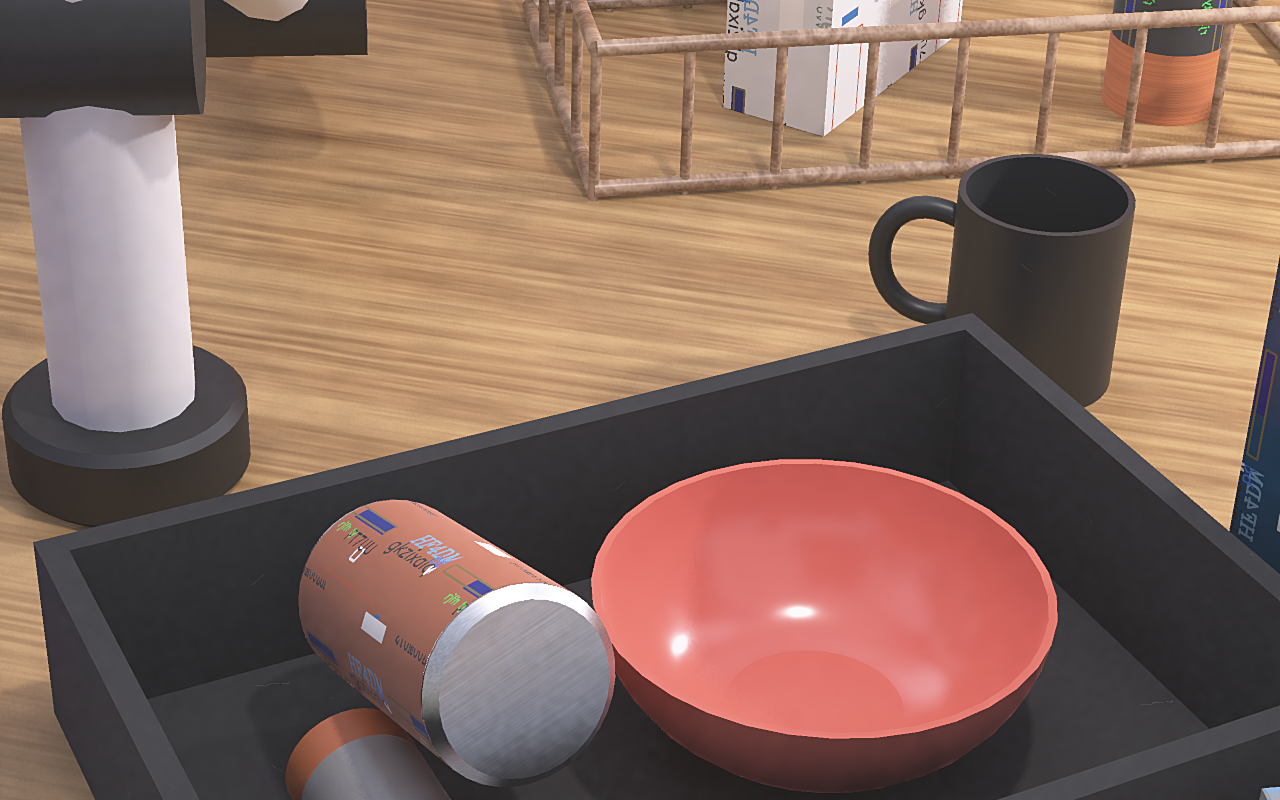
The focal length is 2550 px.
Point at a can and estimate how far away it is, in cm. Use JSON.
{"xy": [457, 642], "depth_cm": 77.6}
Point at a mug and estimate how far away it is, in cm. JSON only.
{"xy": [1025, 268], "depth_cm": 105.7}
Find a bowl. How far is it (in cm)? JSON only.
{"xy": [823, 621], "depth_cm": 95.0}
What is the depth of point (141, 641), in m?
0.899
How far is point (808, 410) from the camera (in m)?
0.989
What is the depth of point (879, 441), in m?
1.015
